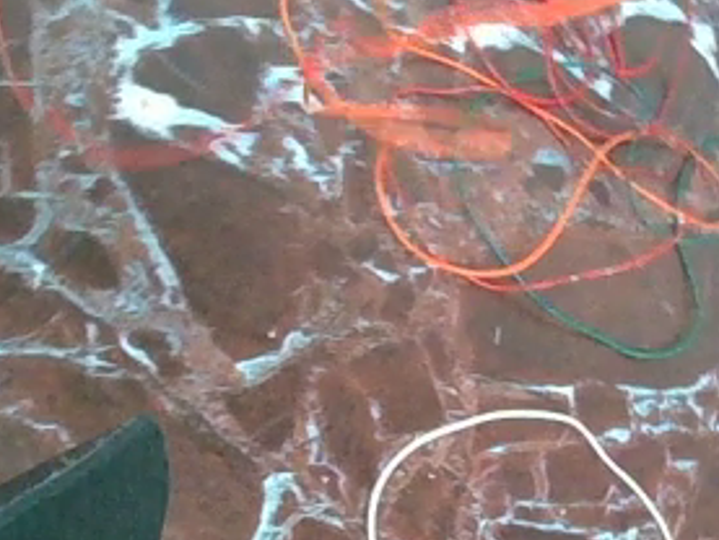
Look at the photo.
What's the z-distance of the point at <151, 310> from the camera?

35.2 cm

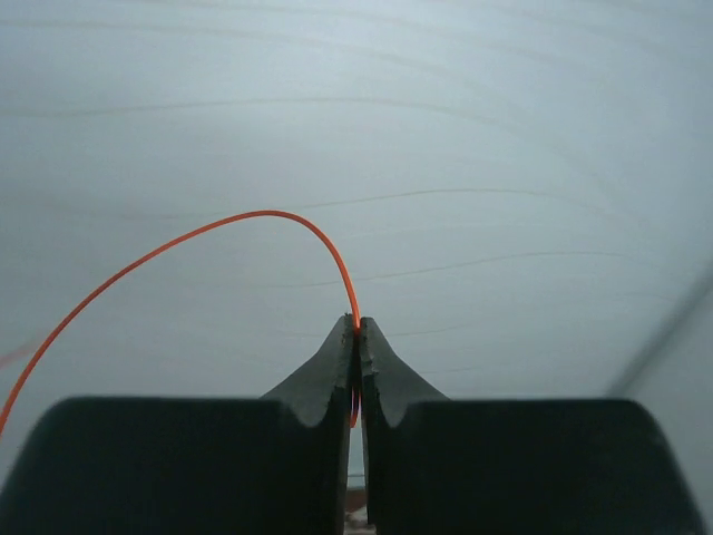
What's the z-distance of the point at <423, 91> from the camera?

45.1 cm

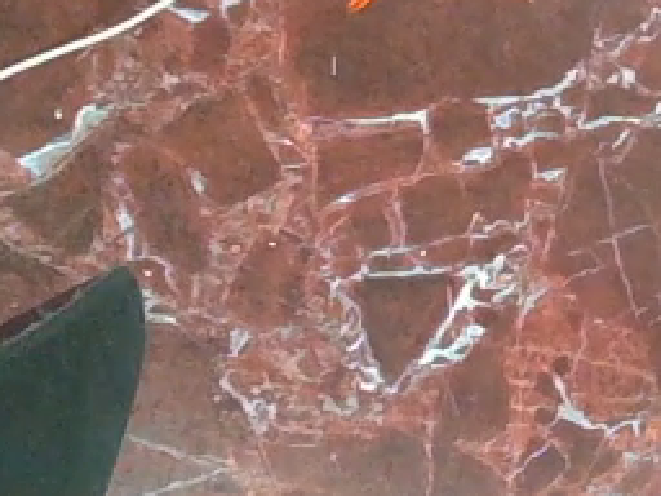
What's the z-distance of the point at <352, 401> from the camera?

35.0 cm

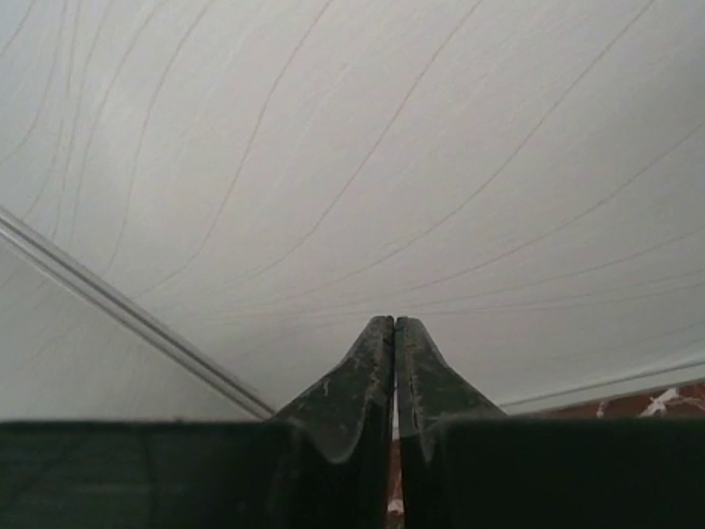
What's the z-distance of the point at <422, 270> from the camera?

73.0 cm

